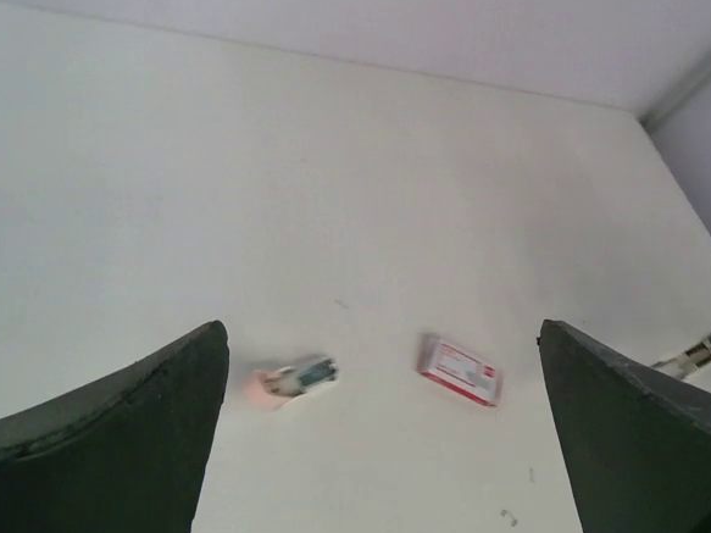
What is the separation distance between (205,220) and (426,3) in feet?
1.263

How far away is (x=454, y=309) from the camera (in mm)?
532

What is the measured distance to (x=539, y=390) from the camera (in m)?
0.514

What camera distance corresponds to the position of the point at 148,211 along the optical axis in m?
0.472

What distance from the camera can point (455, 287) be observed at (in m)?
0.548

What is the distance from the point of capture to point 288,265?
0.491 m

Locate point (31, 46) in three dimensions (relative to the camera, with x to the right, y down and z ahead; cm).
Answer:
(-30.8, -20.9, 52.2)

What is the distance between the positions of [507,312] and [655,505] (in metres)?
0.487

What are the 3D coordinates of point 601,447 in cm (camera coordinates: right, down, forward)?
(5.0, 3.7, 10.2)

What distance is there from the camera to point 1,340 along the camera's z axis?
1.243 ft

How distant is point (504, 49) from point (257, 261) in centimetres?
48.2

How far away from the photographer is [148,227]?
0.463m

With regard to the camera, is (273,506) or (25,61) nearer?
(273,506)

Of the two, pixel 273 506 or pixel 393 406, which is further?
pixel 393 406

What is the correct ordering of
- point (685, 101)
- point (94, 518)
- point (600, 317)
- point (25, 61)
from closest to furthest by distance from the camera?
point (94, 518)
point (25, 61)
point (600, 317)
point (685, 101)

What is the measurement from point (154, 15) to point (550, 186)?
0.522 metres

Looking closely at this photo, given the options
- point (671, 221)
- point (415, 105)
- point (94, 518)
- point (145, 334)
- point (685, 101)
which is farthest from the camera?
point (685, 101)

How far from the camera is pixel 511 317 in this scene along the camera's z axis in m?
0.552

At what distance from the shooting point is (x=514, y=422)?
484mm

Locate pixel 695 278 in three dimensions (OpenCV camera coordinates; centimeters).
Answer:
(48.4, 1.7, 71.2)

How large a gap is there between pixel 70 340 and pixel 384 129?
40.9 centimetres

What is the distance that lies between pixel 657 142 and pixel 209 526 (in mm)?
956

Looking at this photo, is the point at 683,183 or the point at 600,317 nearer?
the point at 600,317
